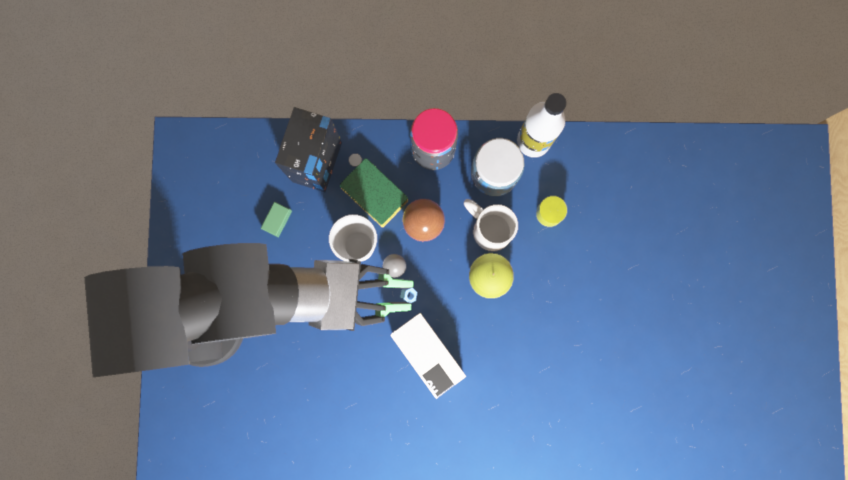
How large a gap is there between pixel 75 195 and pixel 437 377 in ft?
4.589

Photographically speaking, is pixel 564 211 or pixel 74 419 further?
pixel 74 419

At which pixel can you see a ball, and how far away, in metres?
[423,220], 1.276 metres

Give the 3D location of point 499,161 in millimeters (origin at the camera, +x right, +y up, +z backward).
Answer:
(124, 129, -1263)

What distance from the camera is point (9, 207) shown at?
2.154 meters

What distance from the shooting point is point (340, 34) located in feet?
7.252

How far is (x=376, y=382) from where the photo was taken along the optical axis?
51.85 inches

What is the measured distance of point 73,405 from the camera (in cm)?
209.4

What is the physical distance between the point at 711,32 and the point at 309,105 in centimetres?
116.9

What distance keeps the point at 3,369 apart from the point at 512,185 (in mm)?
1597

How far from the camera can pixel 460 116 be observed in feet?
7.165

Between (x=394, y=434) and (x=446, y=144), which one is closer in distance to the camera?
(x=446, y=144)

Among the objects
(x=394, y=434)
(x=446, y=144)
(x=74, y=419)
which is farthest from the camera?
(x=74, y=419)

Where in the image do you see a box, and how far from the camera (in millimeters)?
(428,355), 1243 millimeters

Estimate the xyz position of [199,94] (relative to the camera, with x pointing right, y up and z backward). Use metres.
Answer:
(-0.638, 0.413, -2.190)

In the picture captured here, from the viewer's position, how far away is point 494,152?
126.5 centimetres

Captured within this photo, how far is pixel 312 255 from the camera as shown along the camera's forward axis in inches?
52.80

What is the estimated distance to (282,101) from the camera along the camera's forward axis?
7.179 feet

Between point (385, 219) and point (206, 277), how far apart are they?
491 millimetres
